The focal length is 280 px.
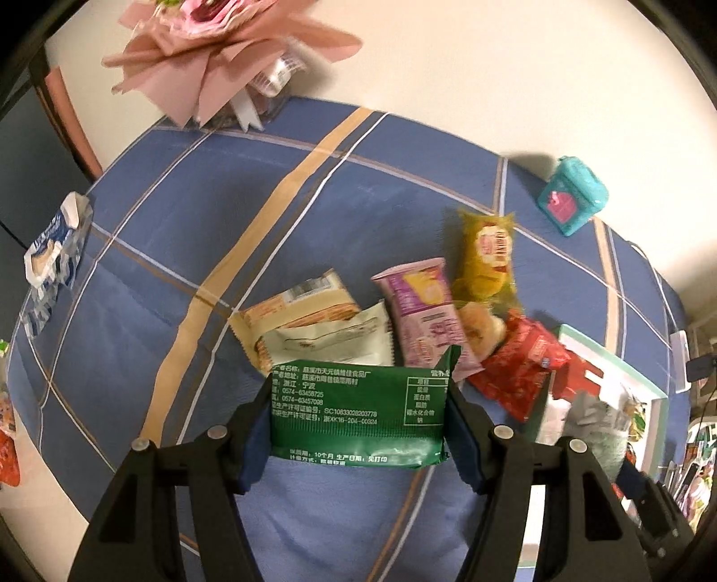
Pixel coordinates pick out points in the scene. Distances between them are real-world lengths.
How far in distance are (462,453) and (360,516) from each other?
0.156 metres

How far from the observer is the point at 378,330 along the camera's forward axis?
0.199 metres

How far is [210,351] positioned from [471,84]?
467mm

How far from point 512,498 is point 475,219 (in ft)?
0.779

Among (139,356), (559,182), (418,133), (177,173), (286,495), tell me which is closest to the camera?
(286,495)

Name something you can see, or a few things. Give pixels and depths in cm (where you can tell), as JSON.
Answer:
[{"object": "yellow packet", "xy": [486, 260], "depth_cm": 21.6}, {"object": "pink bouquet", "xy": [224, 58]}, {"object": "beige packet", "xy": [327, 343], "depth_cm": 18.4}, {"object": "purple packet", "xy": [426, 318], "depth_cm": 20.1}, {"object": "dark green snack packet", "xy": [359, 417], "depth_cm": 9.1}, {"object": "blue-white packet", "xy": [54, 255]}]

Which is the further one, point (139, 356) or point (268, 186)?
point (268, 186)

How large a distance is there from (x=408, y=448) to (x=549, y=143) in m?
0.456

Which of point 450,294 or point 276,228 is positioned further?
point 276,228

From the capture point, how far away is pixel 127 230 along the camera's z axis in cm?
25.9

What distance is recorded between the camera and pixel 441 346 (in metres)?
0.196

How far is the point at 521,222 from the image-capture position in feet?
0.962

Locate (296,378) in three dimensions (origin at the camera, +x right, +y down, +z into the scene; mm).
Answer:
(-21, 26, 95)

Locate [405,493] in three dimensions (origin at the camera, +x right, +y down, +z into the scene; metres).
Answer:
(0.039, 0.149, 0.182)

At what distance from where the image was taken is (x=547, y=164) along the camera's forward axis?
32.0cm

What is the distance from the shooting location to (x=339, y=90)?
0.358m

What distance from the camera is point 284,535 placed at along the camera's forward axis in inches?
6.29

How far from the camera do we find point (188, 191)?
0.284 meters
